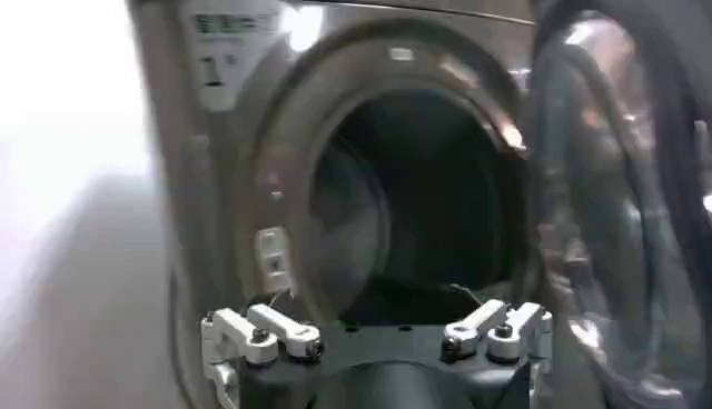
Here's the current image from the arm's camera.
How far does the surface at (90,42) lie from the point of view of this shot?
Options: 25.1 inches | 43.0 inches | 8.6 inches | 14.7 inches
43.0 inches
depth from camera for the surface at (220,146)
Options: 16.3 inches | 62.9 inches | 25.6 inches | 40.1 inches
16.3 inches
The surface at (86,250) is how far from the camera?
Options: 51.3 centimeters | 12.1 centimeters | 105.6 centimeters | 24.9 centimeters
105.6 centimeters
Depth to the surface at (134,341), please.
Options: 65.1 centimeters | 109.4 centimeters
109.4 centimeters
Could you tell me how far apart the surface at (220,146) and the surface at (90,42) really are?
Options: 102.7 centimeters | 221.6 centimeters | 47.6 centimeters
102.7 centimeters
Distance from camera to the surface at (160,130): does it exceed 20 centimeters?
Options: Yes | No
Yes
